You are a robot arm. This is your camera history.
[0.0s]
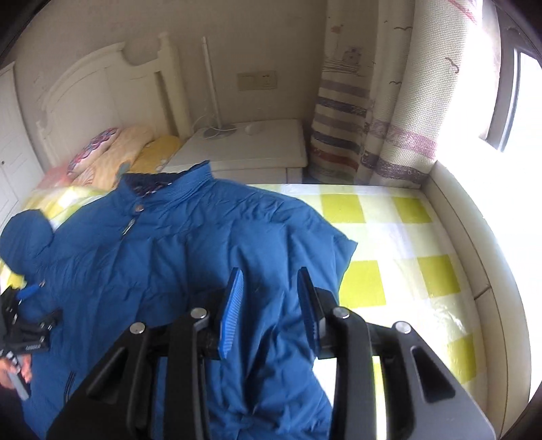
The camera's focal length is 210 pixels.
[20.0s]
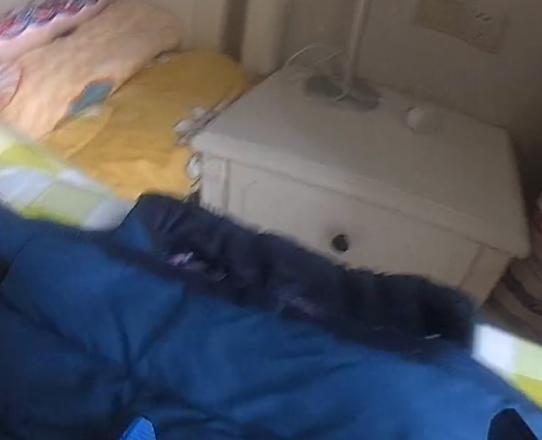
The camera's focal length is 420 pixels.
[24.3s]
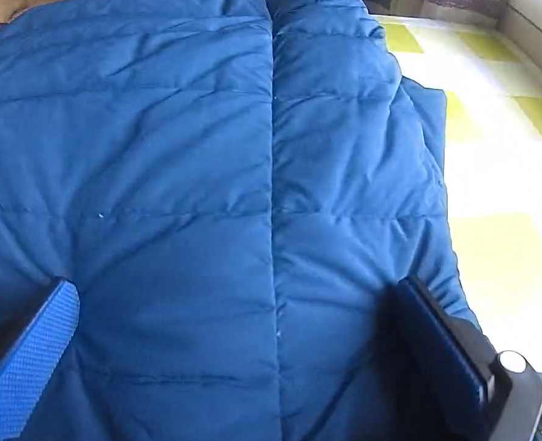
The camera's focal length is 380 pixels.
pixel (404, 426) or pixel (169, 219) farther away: pixel (169, 219)
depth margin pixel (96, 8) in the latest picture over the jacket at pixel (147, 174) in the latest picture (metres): 0.080
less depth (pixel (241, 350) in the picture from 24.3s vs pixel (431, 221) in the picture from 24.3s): pixel (241, 350) in the picture from 24.3s
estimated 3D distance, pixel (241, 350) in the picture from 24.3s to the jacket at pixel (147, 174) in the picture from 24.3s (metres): 0.061
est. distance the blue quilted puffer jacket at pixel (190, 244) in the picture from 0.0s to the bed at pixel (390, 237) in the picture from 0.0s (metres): 0.234
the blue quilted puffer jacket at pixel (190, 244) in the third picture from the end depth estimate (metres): 0.195
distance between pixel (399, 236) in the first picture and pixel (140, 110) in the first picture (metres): 1.194
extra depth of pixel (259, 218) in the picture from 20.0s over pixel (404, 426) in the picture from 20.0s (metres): 0.570
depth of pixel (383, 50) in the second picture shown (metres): 0.825
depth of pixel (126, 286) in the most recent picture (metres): 0.104
